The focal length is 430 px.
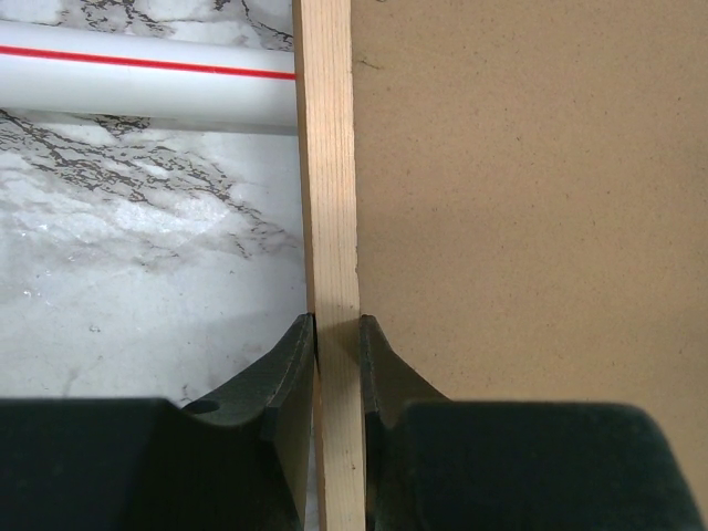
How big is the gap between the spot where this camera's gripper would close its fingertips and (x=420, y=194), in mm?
57

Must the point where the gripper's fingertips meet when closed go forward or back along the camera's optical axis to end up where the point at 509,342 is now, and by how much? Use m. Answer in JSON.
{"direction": "forward", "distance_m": 0.025}

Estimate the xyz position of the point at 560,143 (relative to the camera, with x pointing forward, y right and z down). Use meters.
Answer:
(0.168, 0.079, -0.050)

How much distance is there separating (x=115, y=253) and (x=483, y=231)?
5.43 inches

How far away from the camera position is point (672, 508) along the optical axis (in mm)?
30

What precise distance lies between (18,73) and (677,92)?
9.36 inches

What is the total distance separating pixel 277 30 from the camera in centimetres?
16.8

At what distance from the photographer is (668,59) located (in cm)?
17.5

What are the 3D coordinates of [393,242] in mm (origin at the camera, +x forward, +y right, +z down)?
(160, 13, -10)

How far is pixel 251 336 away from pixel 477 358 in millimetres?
90

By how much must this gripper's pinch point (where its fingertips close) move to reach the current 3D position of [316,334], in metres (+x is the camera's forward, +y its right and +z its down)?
(-0.008, -0.007, 0.002)

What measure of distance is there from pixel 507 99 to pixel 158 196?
0.14 metres

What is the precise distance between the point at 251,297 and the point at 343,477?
0.07 meters

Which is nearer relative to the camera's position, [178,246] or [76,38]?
[76,38]

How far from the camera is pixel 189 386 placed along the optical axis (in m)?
0.17

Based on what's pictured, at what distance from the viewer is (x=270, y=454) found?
64 mm

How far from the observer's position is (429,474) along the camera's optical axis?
0.03 meters

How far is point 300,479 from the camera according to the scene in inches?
3.85

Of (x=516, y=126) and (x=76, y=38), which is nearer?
(x=76, y=38)

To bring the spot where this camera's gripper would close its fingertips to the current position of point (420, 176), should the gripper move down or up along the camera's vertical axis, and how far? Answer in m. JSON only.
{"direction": "up", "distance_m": 0.053}

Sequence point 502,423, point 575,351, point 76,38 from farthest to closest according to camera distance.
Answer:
point 575,351 → point 76,38 → point 502,423

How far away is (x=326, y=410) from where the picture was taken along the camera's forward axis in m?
0.15

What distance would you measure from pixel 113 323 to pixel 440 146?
13.8cm

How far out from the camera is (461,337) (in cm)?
17.0

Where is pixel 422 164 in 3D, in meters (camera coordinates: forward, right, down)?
(0.159, 0.023, -0.039)

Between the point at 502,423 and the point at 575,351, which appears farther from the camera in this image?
the point at 575,351

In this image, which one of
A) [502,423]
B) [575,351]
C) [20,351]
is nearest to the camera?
[502,423]
